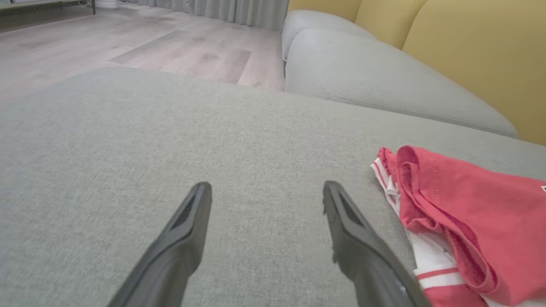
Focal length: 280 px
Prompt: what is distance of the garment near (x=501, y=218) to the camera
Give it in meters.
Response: 0.216 m

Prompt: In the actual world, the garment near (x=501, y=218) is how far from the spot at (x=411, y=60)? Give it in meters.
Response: 1.087 m

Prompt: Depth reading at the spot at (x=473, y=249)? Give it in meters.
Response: 0.178 m

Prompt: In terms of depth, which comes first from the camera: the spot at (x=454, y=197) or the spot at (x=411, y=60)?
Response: the spot at (x=454, y=197)

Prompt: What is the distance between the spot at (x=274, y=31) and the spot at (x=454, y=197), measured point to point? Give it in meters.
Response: 3.656 m

